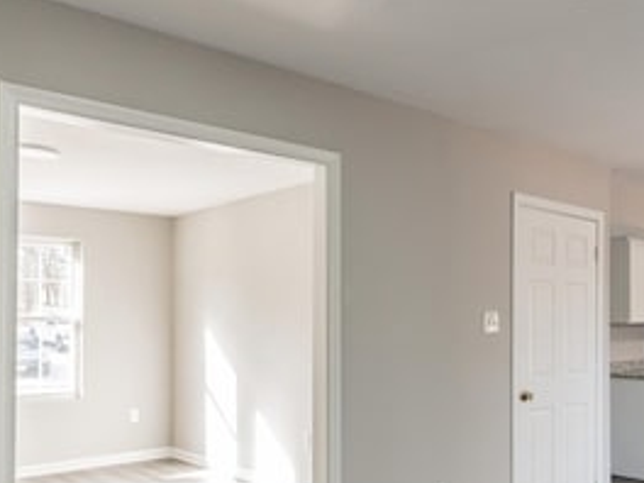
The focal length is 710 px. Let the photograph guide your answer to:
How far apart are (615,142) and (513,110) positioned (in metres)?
0.96

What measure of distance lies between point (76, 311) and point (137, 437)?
55.7 inches

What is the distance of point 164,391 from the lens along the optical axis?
788 centimetres

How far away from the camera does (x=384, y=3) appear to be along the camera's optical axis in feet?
8.72

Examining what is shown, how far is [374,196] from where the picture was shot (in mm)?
3665

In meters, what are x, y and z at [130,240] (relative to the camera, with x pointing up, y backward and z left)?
(-0.02, -7.84, 1.85)

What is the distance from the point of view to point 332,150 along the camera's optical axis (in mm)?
3535

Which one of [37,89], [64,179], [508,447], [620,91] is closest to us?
[37,89]

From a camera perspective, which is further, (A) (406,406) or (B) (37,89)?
(A) (406,406)

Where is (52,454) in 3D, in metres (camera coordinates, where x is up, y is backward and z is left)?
(-2.04, -7.24, 2.44)

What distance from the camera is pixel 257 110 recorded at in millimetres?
3321

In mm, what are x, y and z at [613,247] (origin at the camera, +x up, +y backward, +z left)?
(-47, -6144, -2676)

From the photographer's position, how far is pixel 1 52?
9.06 feet

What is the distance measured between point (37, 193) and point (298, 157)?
4147 millimetres

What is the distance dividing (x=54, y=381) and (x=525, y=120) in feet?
17.8

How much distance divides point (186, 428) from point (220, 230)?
2086 millimetres

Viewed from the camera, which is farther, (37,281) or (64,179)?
(37,281)

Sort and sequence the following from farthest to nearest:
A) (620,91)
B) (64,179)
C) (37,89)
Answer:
1. (64,179)
2. (620,91)
3. (37,89)

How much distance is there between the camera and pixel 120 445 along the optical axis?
24.9ft

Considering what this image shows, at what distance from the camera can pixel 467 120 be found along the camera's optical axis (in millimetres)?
4040

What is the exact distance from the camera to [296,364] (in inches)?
239

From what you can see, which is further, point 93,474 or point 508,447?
point 93,474

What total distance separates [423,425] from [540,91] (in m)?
1.83
